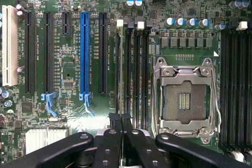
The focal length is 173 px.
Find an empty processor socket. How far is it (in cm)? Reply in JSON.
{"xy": [185, 98], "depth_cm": 20.0}
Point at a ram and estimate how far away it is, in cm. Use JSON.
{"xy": [122, 72], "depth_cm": 19.4}
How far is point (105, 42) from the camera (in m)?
0.197
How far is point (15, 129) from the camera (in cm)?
19.7
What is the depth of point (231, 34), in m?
0.201
